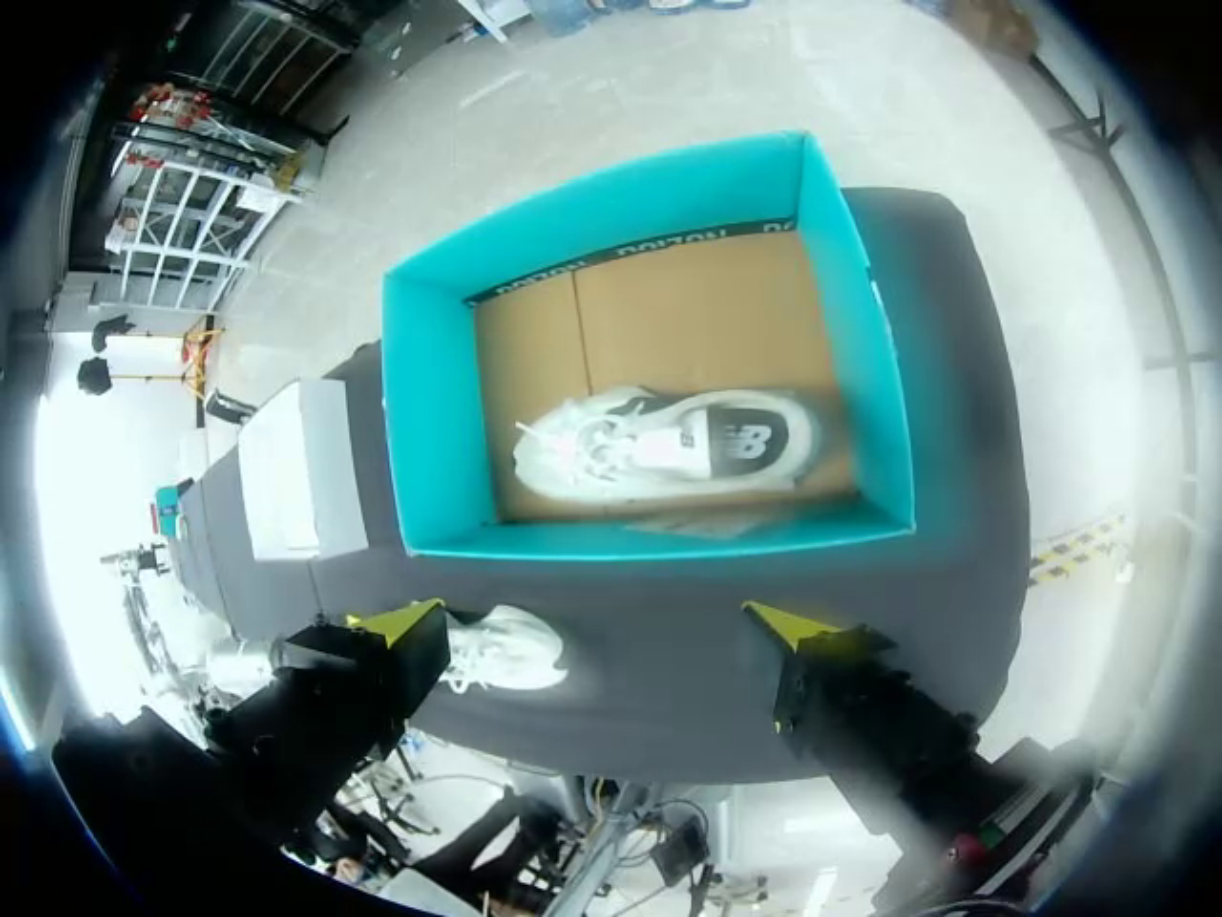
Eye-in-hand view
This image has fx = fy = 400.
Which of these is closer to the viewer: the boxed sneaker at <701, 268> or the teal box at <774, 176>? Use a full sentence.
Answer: In the comparison between the boxed sneaker at <701, 268> and the teal box at <774, 176>, the closer to the camera is the teal box.
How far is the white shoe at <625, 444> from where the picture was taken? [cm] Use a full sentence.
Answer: In this image, the depth of the white shoe at <625, 444> is roughly 32.7 centimeters.
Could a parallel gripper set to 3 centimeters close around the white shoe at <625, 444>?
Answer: No
